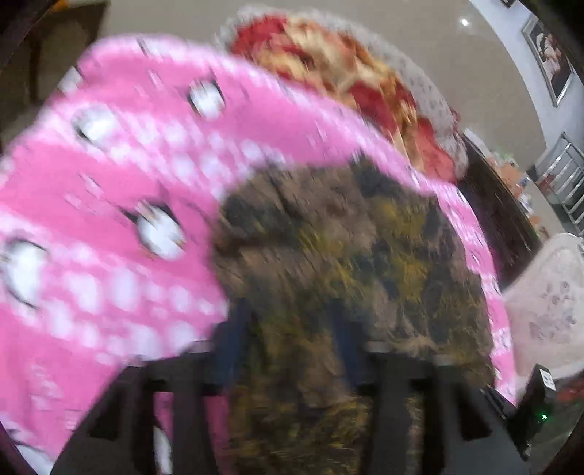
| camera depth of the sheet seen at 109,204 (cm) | 11.4 |
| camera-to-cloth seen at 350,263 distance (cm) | 18.4 |
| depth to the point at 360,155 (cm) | 23.2 |
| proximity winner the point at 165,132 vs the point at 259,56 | point at 165,132 |
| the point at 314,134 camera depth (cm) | 21.0 |
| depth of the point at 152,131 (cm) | 14.9 |
